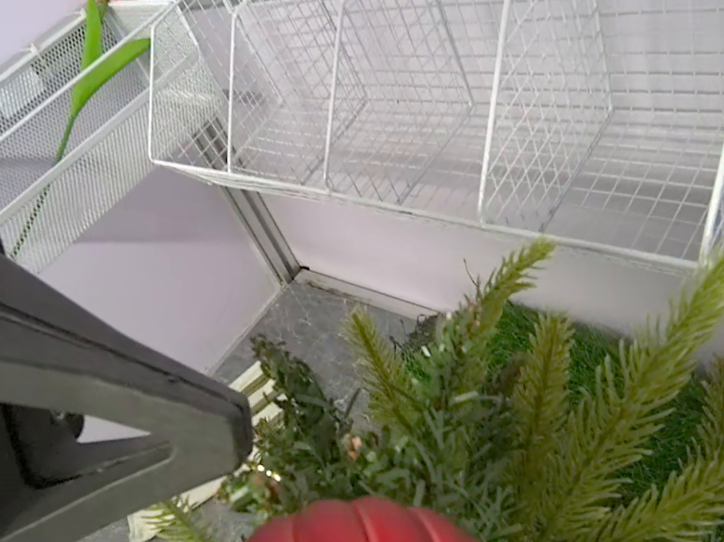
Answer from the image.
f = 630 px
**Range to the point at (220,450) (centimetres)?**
Roughly 13.4 centimetres.

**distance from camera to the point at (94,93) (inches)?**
That's 25.2 inches.

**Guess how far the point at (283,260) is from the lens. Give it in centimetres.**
Close to 90.7 centimetres.

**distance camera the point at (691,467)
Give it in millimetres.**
It's 188 millimetres away.

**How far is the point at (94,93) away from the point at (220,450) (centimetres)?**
approx 59.2 centimetres

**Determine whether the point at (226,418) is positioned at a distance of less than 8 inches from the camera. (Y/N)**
Y

